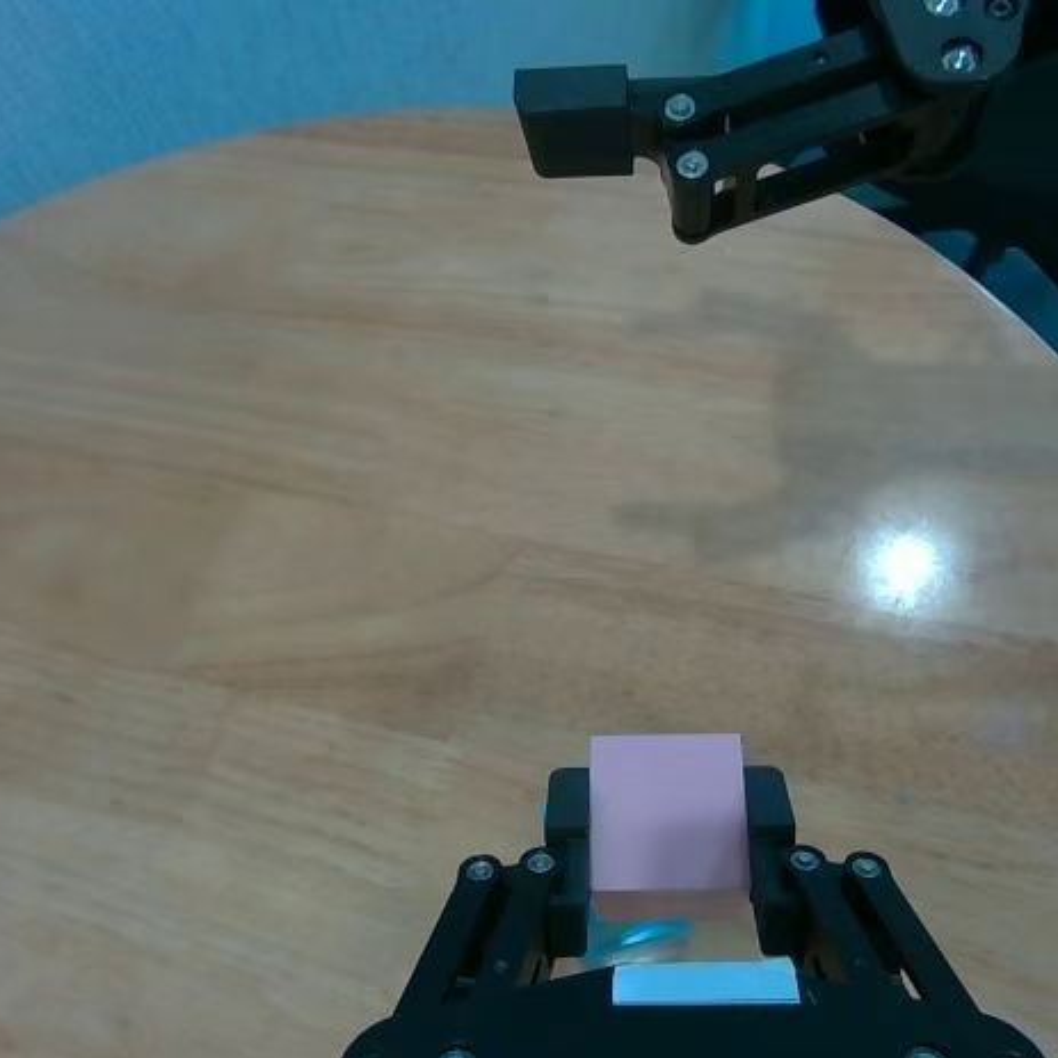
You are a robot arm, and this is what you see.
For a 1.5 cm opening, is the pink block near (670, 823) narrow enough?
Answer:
no
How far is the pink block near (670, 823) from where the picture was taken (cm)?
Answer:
Roughly 16.8 cm.
